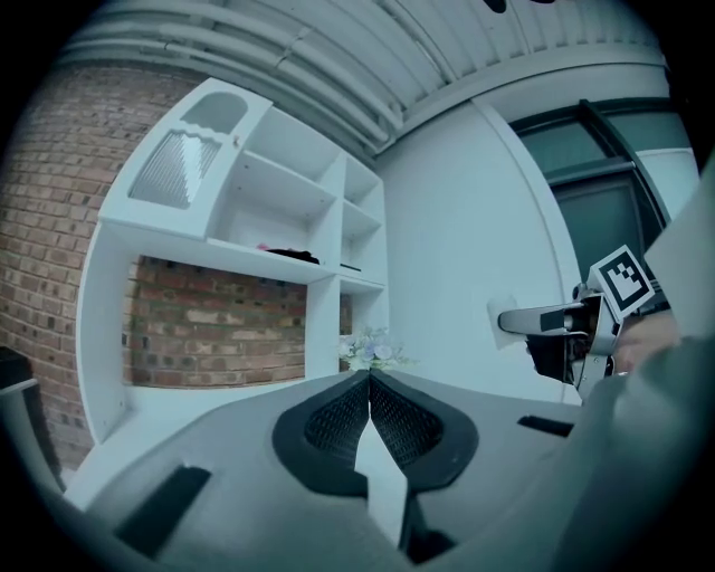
Using depth, how far is the spot at (251,246) from the spot at (363,183)? Round it. Don't use digits. -> Twenty-eight inches.
how much farther is the spot at (363,183) compared to the spot at (392,404)
Round it. Don't use digits. -> Thirty-two inches.
How far does the camera sit from the spot at (440,321)? Round it. Don't use digits. -> Thirty-three inches.
Where along the depth axis is the spot at (416,200), counting from the camera? Round it. Don't use digits. -> Forty-two inches.
